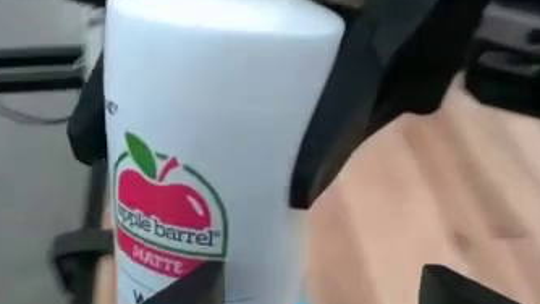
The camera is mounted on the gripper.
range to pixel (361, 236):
483 millimetres
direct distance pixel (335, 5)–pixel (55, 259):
382 millimetres
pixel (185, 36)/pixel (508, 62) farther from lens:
pixel (508, 62)
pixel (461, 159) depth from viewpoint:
572 millimetres
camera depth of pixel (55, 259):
455 millimetres
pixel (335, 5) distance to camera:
167 millimetres
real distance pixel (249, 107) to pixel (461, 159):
521 millimetres
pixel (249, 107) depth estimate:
97 millimetres
